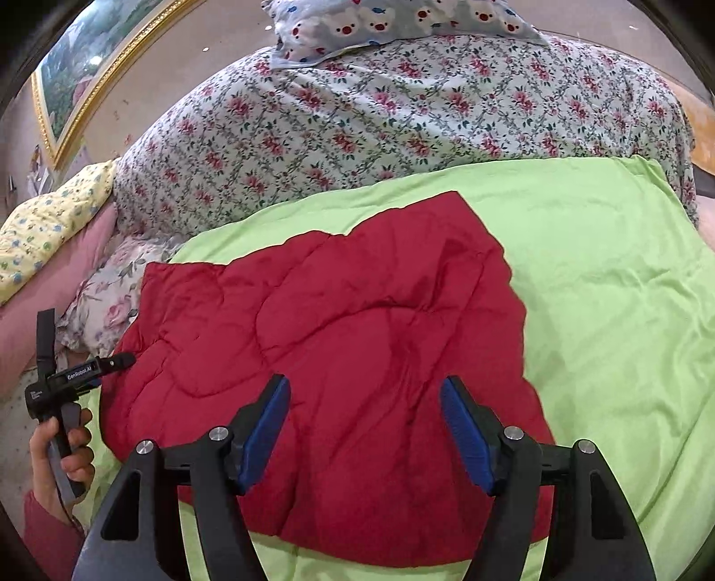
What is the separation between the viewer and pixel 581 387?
0.170 m

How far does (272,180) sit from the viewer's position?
1.724ft

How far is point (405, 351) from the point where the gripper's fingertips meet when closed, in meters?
0.046

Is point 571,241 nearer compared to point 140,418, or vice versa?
point 140,418

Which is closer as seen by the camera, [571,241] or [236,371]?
[236,371]

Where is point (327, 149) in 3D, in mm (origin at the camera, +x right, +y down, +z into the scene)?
(-68, -309, 478)

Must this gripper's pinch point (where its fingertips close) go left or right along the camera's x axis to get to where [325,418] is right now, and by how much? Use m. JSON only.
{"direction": "left", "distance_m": 0.022}

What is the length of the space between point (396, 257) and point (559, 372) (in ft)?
0.575

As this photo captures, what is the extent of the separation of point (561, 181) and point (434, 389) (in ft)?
1.525

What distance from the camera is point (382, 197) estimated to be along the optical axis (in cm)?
48.6

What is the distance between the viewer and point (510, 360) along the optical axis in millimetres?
139

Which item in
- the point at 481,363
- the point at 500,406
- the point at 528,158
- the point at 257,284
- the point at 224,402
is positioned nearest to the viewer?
the point at 500,406

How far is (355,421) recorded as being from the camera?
14.5 cm

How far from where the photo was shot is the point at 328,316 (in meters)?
0.194

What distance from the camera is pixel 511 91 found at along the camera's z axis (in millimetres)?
366

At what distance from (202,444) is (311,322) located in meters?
0.133

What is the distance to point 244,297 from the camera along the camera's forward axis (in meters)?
0.255

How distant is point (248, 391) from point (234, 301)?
0.118 metres

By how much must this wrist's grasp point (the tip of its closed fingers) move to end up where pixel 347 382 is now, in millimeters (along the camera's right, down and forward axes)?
(-10, 9, 30)

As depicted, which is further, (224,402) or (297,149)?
(297,149)

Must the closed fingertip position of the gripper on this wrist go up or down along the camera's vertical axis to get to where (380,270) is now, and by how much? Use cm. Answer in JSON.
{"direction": "up", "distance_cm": 6.4}

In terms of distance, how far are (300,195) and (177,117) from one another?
383mm

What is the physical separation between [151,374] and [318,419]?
206 mm

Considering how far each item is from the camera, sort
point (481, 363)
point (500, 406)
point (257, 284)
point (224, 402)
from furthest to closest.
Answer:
point (257, 284)
point (224, 402)
point (481, 363)
point (500, 406)

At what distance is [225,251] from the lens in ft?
1.696

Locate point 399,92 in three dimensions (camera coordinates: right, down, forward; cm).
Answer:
(7.1, -40.2, 40.2)

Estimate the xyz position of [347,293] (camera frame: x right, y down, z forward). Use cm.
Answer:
(-1.0, -0.9, 20.2)
